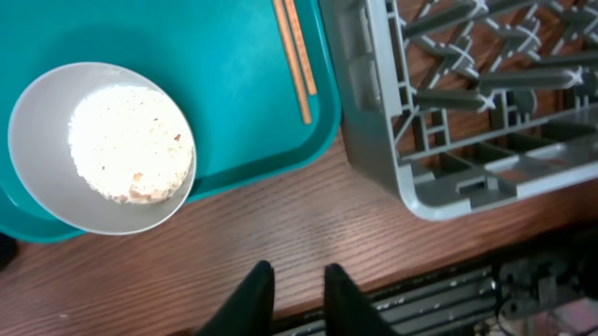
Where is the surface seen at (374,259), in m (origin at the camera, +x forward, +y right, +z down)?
(0.301, 0.073, 0.090)

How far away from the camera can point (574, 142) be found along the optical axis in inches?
8.75

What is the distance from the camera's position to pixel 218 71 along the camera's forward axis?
0.24 meters

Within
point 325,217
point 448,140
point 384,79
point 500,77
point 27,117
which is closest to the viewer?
point 384,79

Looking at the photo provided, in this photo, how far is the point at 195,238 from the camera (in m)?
0.28

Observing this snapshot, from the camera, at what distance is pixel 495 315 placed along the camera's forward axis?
313 mm

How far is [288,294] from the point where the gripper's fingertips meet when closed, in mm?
227

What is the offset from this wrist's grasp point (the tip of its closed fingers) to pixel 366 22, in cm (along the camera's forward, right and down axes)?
(6.4, 3.6, -11.1)

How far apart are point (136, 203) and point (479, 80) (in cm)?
29.5

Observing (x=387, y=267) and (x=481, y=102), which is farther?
(x=387, y=267)

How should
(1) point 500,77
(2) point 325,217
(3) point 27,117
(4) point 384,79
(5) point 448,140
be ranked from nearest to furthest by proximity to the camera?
1. (4) point 384,79
2. (3) point 27,117
3. (1) point 500,77
4. (5) point 448,140
5. (2) point 325,217

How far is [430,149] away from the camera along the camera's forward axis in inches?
10.22

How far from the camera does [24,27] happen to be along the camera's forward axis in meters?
0.22

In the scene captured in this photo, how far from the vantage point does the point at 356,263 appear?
0.30 m

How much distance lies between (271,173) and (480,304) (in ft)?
0.84

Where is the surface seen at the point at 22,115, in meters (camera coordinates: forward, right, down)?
(0.192, -0.178, -0.034)

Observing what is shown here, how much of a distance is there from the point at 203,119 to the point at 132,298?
189 mm

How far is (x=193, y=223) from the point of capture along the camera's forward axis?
274mm

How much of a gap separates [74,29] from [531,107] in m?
0.36

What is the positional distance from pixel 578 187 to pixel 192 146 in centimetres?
37.0

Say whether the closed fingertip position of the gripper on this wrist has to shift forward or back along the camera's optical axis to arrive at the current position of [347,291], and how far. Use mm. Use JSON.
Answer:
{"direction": "back", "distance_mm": 23}

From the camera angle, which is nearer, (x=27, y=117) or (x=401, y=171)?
(x=401, y=171)

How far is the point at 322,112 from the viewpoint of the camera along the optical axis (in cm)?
25.2

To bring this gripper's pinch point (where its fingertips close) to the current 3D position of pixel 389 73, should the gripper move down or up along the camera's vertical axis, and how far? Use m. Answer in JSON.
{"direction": "up", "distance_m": 0.083}

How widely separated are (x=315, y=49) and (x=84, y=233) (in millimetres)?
256

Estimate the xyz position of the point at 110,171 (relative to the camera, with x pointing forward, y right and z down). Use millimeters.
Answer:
(237, -150, 2)
